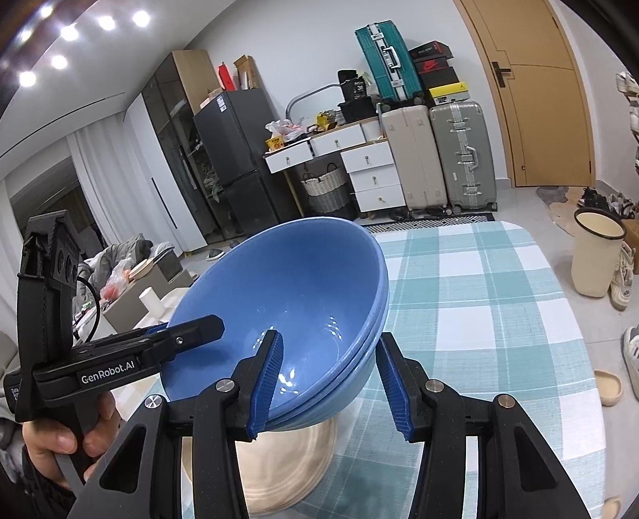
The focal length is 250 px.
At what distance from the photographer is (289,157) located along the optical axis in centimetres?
202.3

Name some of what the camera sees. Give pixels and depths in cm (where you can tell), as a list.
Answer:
- cream bin (596, 250)
- beige plate (284, 468): 20.7 cm

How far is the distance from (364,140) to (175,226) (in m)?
3.170

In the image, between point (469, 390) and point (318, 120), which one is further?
point (318, 120)

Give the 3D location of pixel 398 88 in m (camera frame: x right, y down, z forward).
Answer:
(0.531, -1.210, 1.399)

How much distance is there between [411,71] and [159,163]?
333.6 centimetres

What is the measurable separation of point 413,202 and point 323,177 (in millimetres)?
778

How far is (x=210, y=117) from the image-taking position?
2.091 m

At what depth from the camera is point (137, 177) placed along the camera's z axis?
10.116 feet

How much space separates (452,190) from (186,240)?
11.848 ft

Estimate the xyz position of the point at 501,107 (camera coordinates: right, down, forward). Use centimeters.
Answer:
(156.0, -137.4, 146.2)

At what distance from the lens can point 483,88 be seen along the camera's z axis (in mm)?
1467

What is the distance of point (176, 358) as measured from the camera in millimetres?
156

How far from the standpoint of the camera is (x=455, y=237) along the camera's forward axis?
1.623 ft

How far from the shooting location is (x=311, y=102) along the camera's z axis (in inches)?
83.32

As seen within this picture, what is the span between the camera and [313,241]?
8.19 inches

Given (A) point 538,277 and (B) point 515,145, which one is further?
(B) point 515,145

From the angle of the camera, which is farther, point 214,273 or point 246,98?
point 246,98
